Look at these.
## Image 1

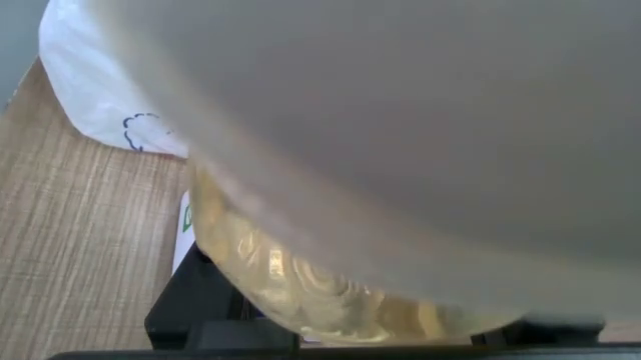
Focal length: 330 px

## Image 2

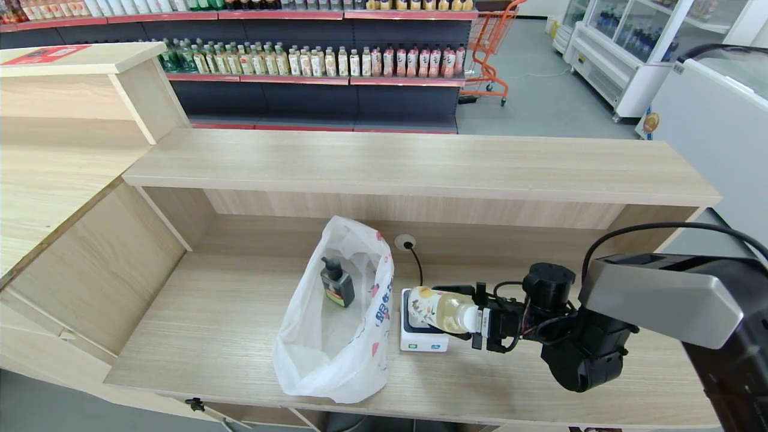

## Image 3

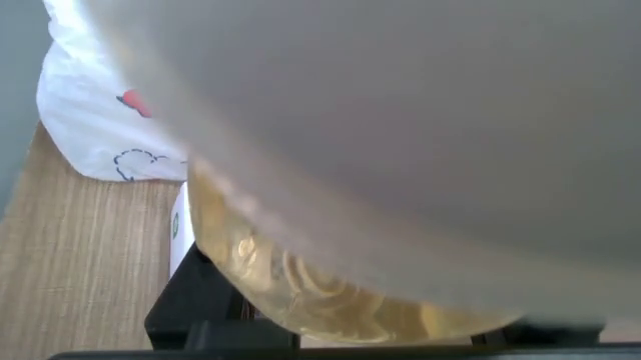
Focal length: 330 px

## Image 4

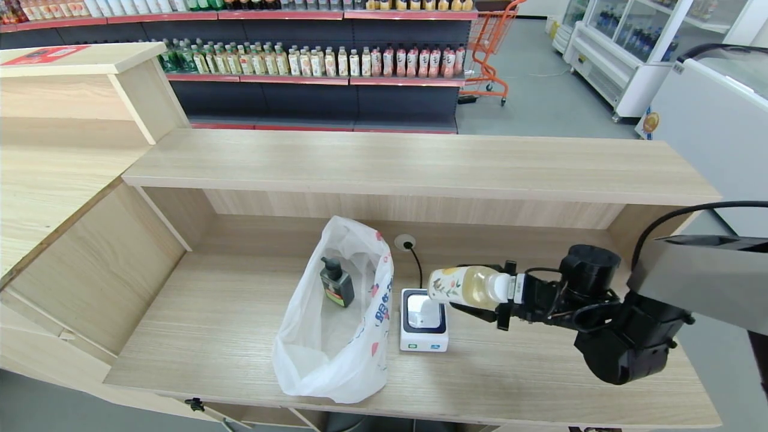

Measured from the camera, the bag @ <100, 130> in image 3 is 23.9 cm away.
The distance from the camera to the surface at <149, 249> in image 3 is 23.5 cm.
